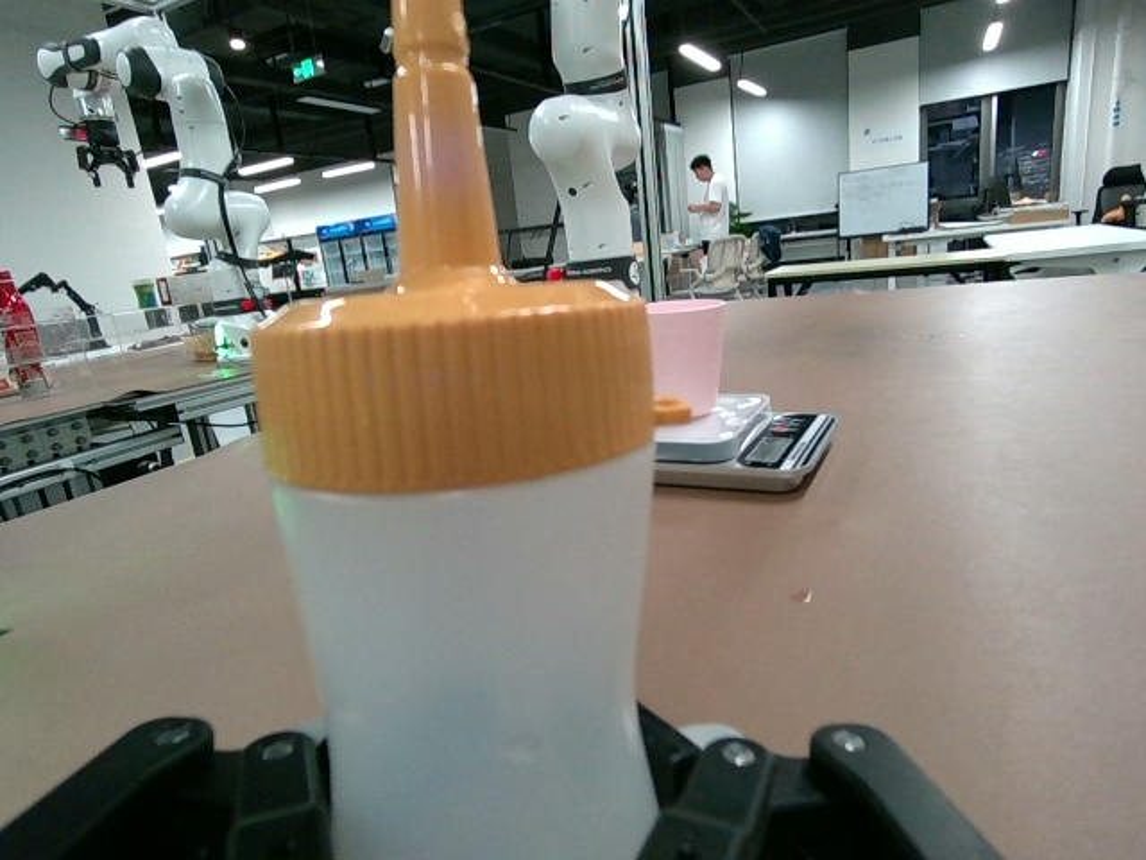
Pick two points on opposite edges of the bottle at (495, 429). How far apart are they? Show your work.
Actual size ≈ 5.1 cm
Opposite edges: (264, 432), (651, 428)
Size in the image = √((651 - 264)² + (432 - 428)²) = 387 px
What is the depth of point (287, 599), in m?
0.394
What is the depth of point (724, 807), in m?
0.102
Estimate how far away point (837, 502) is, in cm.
43.8
